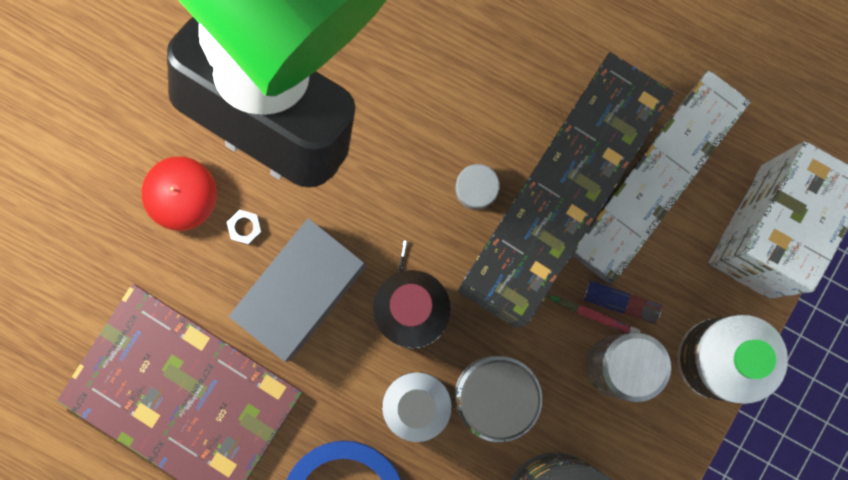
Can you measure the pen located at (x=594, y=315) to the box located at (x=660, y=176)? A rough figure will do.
Best guess: 13 cm.
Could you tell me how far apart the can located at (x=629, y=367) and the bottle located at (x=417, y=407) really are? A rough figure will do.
Approximately 17 cm.
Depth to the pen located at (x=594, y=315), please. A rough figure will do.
Estimated at 136 cm.
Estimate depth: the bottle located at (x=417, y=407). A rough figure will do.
It's about 122 cm away.
